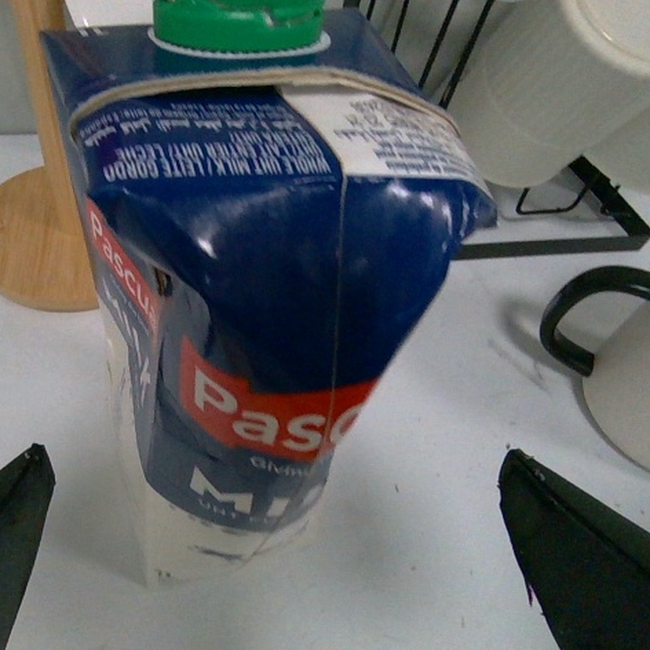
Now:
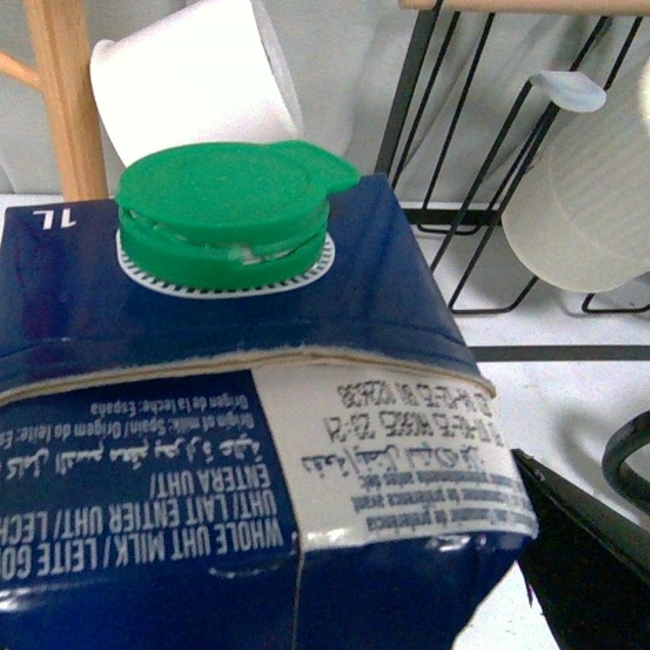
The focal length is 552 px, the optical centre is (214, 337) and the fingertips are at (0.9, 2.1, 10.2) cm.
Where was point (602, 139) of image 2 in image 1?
[531, 28]
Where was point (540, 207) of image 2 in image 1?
[477, 105]
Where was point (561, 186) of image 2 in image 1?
[495, 81]
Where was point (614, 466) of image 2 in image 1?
[550, 329]
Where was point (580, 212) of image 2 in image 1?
[512, 104]
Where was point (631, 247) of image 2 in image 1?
[554, 133]
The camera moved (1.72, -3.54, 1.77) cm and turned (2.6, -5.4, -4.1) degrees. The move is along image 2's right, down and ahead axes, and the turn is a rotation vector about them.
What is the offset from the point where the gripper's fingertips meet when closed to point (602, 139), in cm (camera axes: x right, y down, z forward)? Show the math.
Same point in image 1: (531, 28)
Lens distortion: small
With the camera's turn undone = (531, 28) rotated by (-2.6, 5.4, 4.1) degrees = (617, 68)
Disparity in y = 68 − 139 = -71 px
Pixels from centre = 68 − 337 = -269 px
Depth = (focal length × move down − pixels from centre × move ahead) / disparity = (552 × (-3.54) − (-269) × 1.77) / (-71) = (-1954.08 − (-476.13)) / (-71) = -1477.95 / (-71) = 20.8 cm
Right of the camera ≈ 14.8 cm
Down from the camera ≈ -7.5 cm
Offset = (right, down, depth) − fingertips = (14.8, -7.5, 20.8) − (0.9, 2.1, 10.2) = (13.9, -9.6, 10.6) cm
Is that point where the fingertips would close? no
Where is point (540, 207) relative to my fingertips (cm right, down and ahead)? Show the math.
Same point in image 1: (477, 105)
Lens distortion: small
With the camera's turn undone = (477, 105) rotated by (-2.6, 5.4, 4.1) degrees = (555, 144)
Disparity in y = 144 − 207 = -63 px
Pixels from centre = 144 − 337 = -193 px
Depth = (focal length × move down − pixels from centre × move ahead) / disparity = (552 × (-3.54) − (-193) × 1.77) / (-63) = (-1954.08 − (-341.61)) / (-63) = -1612.47 / (-63) = 25.6 cm
Right of the camera ≈ 15.3 cm
Down from the camera ≈ -6.1 cm
Offset = (right, down, depth) − fingertips = (15.3, -6.1, 25.6) − (0.9, 2.1, 10.2) = (14.4, -8.2, 15.4) cm
Is that point where the fingertips would close? no
